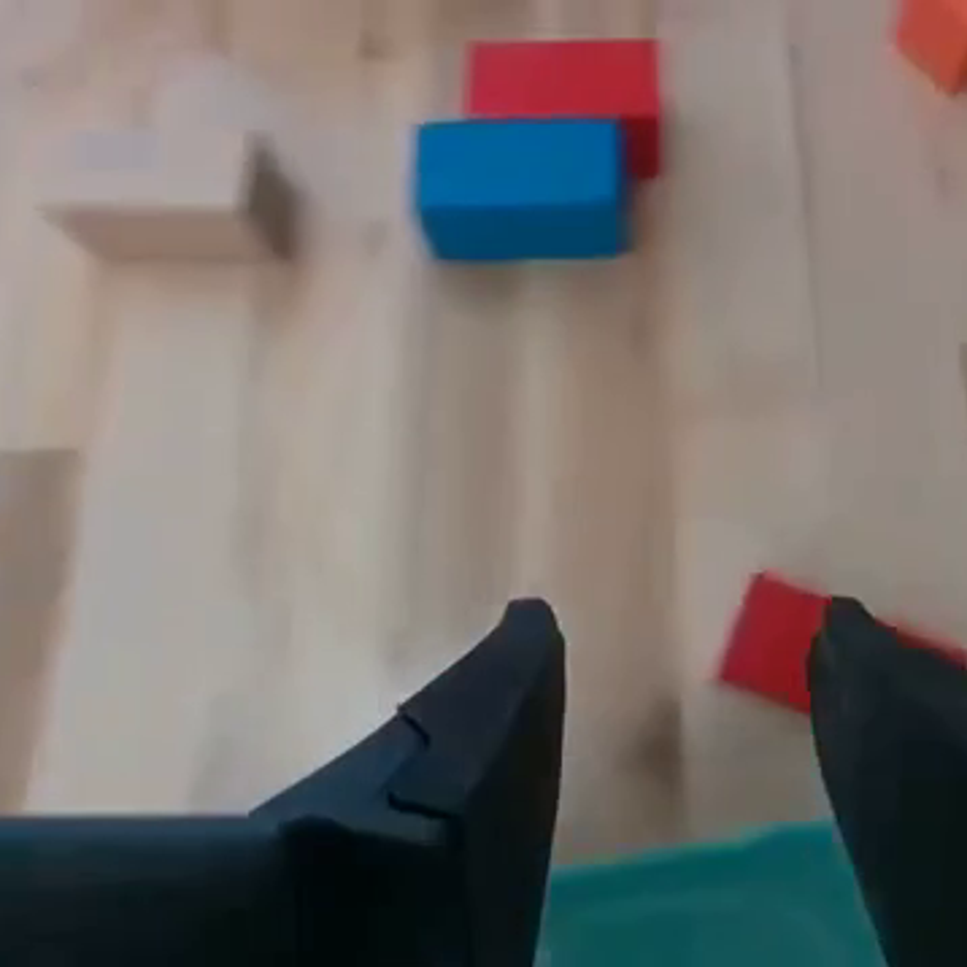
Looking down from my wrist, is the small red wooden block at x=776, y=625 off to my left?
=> No.
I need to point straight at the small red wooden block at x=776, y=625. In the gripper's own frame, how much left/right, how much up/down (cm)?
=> You'd move 3.4 cm to the right and 5.3 cm down.
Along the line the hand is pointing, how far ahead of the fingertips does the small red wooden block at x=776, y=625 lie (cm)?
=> Around 10.5 cm to go.
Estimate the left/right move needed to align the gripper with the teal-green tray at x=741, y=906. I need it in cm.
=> 2.5 cm to the right, approximately.
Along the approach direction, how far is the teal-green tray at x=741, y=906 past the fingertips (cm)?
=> 7.4 cm or so.
